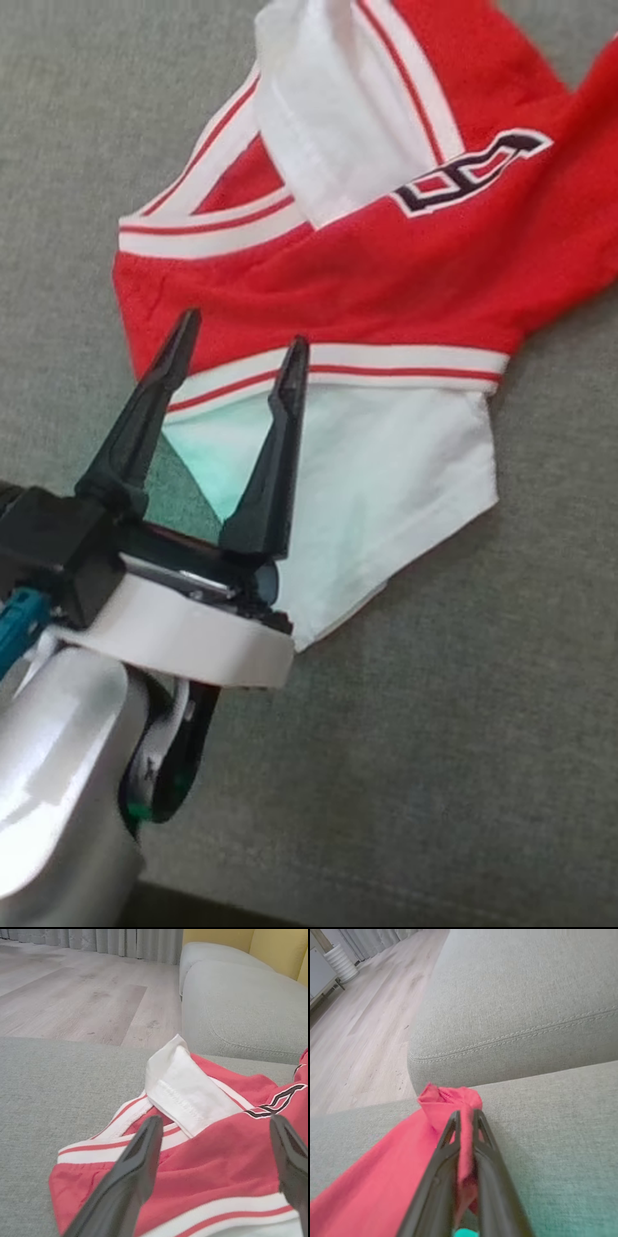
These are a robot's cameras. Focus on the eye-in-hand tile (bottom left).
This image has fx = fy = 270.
what depth is the red cloth at (x=221, y=1153) at
Give it in centimeters. Number only.
16.6
What distance separates the surface at (x=123, y=1073) from the camera, in centimeters? Number only.
29.6
I need to know which is nearer the camera, the surface at (x=215, y=1005) or the surface at (x=287, y=1149).
surface at (x=287, y=1149)
please estimate depth for the surface at (x=260, y=1098)
Give it in centimeters. Number only.
22.9
Find the distance between the surface at (x=142, y=1015) and the camera. Give it in centimeters. Number only.
164.1
For this image, determine the depth of the surface at (x=169, y=1015). Give it in centimeters. Number only.
171.4
